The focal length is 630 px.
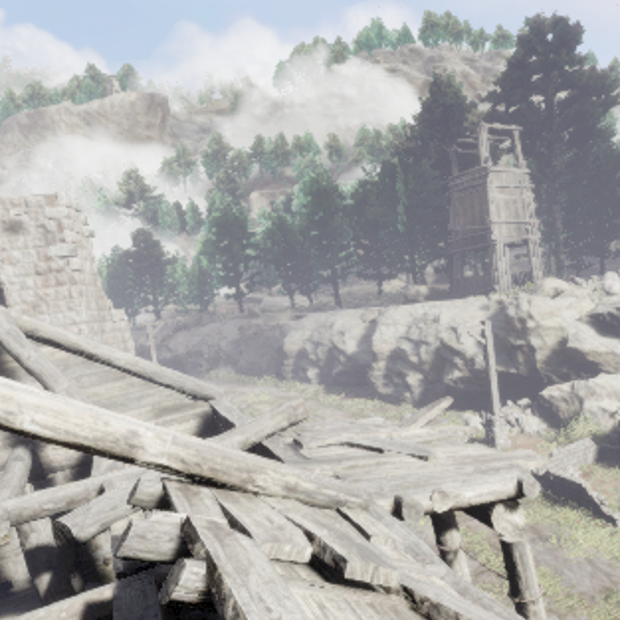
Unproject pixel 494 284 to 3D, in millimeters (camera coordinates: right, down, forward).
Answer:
(10006, -1347, 33144)

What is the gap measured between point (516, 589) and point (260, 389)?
102 feet

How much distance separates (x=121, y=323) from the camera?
26863 millimetres

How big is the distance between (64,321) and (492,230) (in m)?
20.7

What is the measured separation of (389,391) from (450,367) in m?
4.02

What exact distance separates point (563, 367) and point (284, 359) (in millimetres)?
20631

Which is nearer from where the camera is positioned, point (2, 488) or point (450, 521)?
point (450, 521)

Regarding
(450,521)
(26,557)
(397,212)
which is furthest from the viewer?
(397,212)

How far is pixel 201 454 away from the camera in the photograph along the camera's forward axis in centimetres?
656

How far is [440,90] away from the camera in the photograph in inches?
1788

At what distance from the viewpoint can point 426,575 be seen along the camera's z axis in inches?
211

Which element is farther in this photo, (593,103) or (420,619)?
(593,103)

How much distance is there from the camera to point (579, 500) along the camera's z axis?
16.9 metres

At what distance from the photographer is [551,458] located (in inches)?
760

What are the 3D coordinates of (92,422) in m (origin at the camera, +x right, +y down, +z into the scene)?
(-1.94, 1.08, 6.27)

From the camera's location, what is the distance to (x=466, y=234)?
3472cm

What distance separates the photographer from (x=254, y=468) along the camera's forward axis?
6.74 m

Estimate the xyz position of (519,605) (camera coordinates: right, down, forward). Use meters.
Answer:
(2.98, 4.22, 8.32)

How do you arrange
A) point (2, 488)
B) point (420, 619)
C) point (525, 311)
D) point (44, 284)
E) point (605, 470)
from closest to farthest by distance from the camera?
1. point (420, 619)
2. point (2, 488)
3. point (605, 470)
4. point (44, 284)
5. point (525, 311)

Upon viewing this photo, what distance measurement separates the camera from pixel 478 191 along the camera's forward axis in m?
33.7

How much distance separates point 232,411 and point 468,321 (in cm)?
1763

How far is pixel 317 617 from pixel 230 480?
9.90 ft

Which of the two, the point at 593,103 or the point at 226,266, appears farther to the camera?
the point at 226,266
